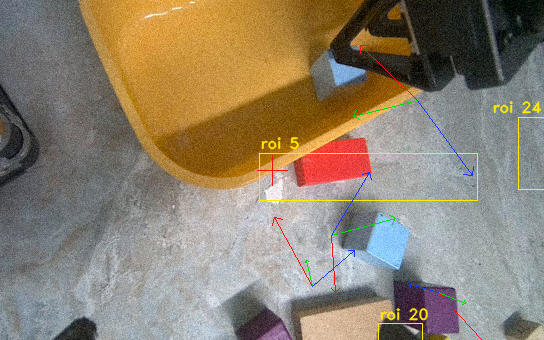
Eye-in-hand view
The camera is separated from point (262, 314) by 20 cm.
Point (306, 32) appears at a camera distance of 27 cm.
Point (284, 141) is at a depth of 24 cm.
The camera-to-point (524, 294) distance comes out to 29 cm.
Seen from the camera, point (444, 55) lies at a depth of 15 cm.
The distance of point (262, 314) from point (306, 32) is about 22 cm.
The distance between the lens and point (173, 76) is 22 cm.
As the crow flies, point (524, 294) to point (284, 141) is 26 cm.
